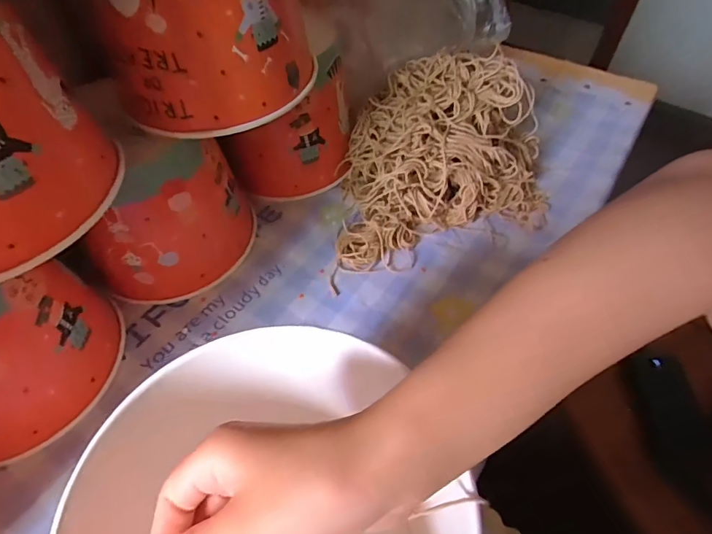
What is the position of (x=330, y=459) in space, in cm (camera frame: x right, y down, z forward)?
(-0.8, 6.1, 14.2)

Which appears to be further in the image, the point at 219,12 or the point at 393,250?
the point at 393,250

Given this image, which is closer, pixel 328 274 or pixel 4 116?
pixel 4 116

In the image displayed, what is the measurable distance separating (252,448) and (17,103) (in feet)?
0.684

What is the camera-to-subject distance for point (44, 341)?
0.296m

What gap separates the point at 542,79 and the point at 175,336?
0.550m

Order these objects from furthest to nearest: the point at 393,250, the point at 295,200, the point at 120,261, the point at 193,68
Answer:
the point at 295,200, the point at 393,250, the point at 120,261, the point at 193,68

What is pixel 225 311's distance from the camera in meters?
0.392

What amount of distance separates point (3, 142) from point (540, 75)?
23.52 inches

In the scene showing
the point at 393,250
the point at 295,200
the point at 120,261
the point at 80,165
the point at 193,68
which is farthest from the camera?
the point at 295,200

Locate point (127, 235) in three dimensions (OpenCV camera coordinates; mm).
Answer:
(-175, -24, 341)

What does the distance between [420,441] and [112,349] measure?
1.006 ft

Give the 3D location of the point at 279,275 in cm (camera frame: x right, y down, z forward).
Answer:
(-7.1, 0.8, 41.6)

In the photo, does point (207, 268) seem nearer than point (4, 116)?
No

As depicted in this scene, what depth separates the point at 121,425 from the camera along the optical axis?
0.202m

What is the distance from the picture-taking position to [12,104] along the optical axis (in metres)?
0.220

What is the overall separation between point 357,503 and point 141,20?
0.289m

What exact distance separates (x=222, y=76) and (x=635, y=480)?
0.685 metres

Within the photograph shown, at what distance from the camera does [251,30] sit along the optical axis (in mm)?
289

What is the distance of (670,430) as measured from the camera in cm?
55.5

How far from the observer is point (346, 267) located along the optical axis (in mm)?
413

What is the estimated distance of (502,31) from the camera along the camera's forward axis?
1.811ft

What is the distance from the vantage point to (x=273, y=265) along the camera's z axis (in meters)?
0.422
